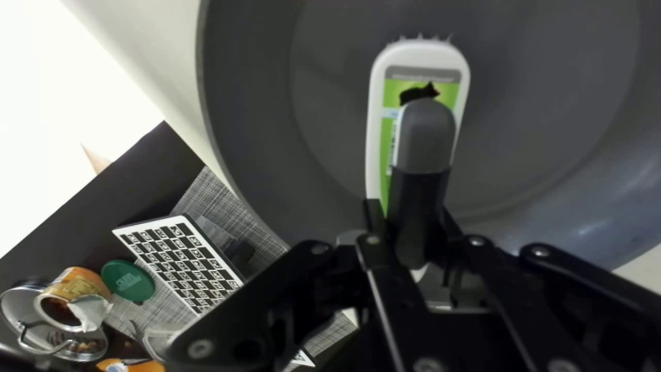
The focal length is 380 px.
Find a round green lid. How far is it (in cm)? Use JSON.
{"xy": [128, 280], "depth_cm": 62.3}
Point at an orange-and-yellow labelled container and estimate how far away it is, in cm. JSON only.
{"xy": [83, 284], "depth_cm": 61.1}
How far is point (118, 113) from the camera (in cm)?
134.4
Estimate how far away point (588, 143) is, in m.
0.188
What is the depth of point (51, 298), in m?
0.609
